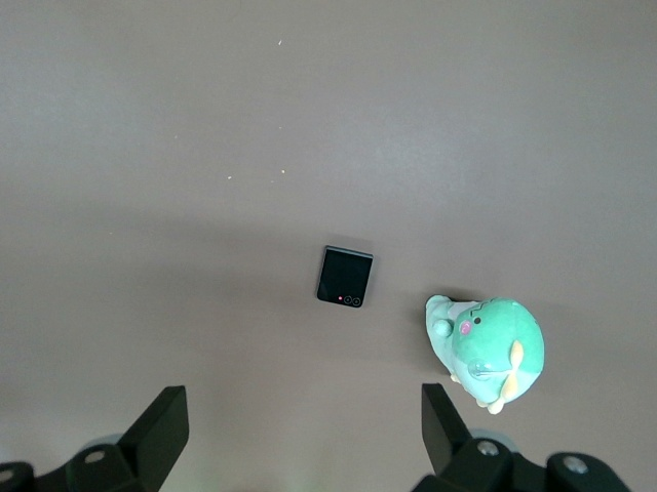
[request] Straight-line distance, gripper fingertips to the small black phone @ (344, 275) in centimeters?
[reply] 43.0 centimetres
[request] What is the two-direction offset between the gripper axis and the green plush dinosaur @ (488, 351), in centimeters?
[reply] right 18.7 centimetres, down 8.6 centimetres
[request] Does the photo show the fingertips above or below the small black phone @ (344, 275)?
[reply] below
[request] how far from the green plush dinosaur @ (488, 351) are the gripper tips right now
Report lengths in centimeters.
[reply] 33.5 centimetres
